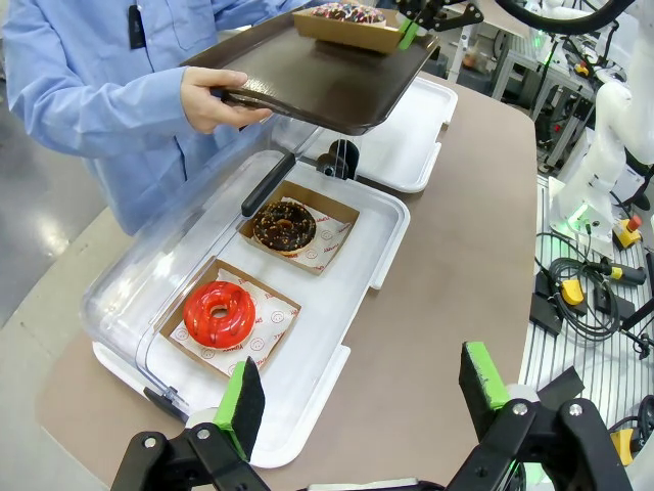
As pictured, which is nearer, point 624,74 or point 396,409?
point 396,409

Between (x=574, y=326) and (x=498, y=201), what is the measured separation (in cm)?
32.8

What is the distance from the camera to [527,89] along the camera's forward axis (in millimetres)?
2181

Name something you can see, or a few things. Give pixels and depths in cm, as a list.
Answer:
- red donut [218, 314]: 45.1 cm
- chocolate donut [285, 224]: 54.4 cm

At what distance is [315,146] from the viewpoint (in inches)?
27.12

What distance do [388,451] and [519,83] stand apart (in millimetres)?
2663

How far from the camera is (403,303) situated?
1.723ft

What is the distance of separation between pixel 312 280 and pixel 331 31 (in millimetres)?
336

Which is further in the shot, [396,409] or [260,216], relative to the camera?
[260,216]

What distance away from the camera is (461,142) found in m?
0.78

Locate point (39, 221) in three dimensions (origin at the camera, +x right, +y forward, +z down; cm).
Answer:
(-140.9, 142.6, -14.4)

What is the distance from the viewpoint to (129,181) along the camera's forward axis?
23.07 inches

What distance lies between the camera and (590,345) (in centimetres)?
67.3

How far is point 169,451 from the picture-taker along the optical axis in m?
0.09

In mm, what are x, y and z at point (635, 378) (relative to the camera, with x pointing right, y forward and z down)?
(743, 628, 308)

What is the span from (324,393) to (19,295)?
5.345ft

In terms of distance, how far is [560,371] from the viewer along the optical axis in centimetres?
63.5

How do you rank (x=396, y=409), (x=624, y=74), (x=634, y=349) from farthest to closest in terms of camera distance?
(x=624, y=74)
(x=634, y=349)
(x=396, y=409)
